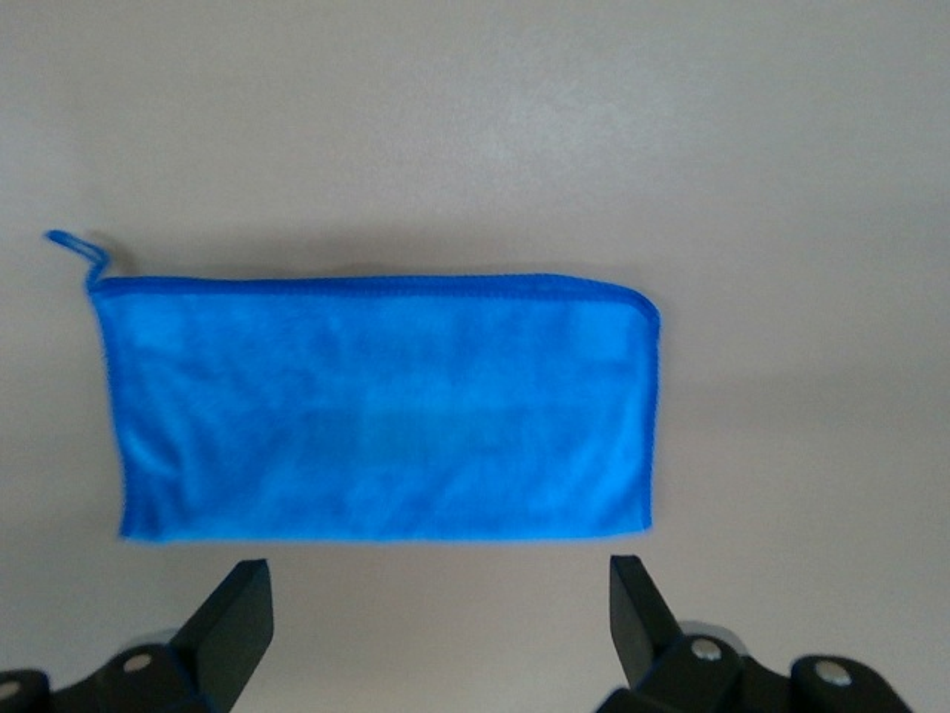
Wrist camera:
### Is the end effector's horizontal position to the left of the small loop tag? Reply YES or NO.
NO.

### To end up at the small loop tag, should the whole towel at (379, 404) be nudged left or right?
Left.

### The whole towel at (379, 404) stays where it is. Does the small loop tag need to move up or down in the image to get there?
Down.

